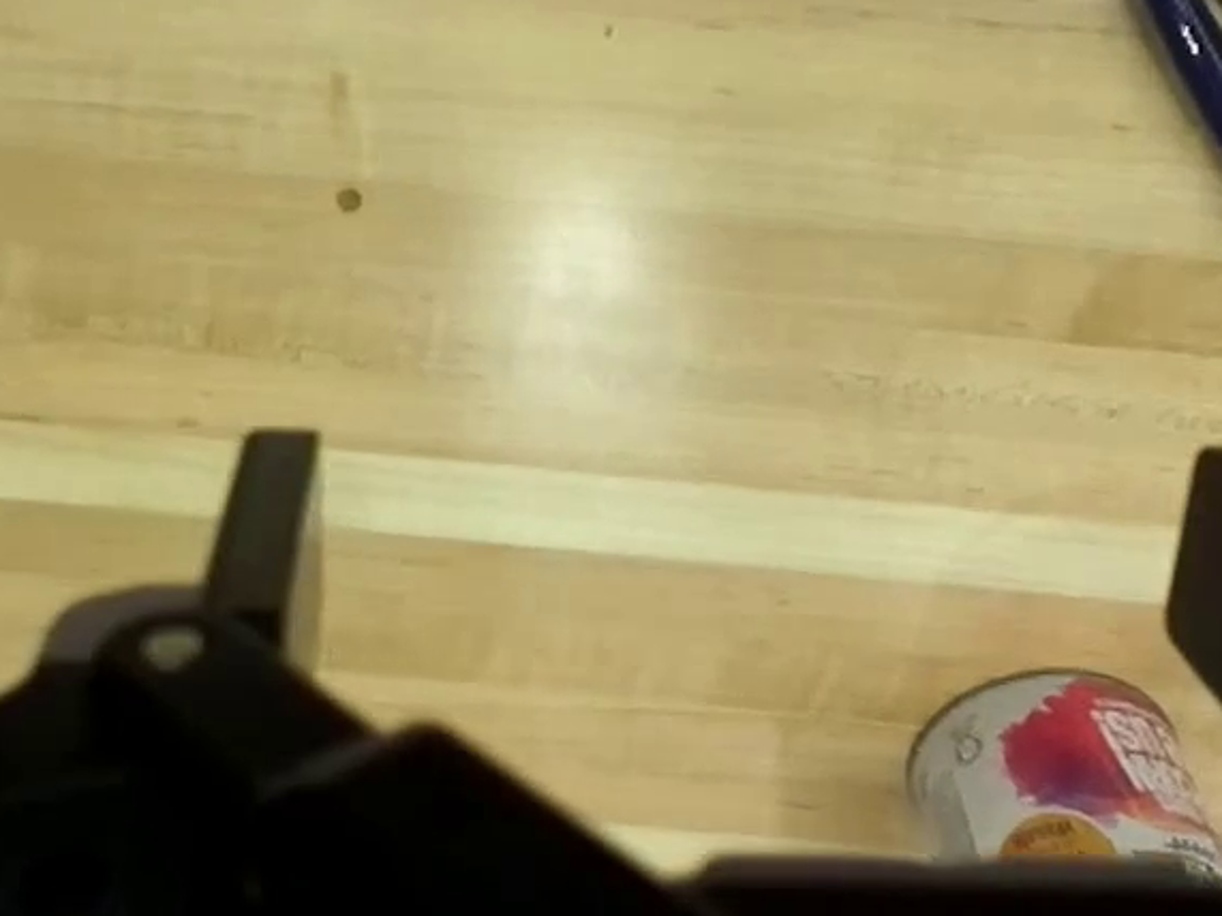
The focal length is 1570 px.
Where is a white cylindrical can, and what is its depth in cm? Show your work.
Location: (1054, 771)
Edge pixels: (906, 757), (1192, 777)
Size in pixels = √((1192 - 906)² + (777 - 757)²) = 287 px
Physical size ≈ 7.4 cm
Depth = focal length · physical size / size in pixels = 1570 · 7.4 / 287 = 40.5 cm
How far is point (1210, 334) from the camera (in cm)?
37.6
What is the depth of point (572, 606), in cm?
42.8
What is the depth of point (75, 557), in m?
0.426
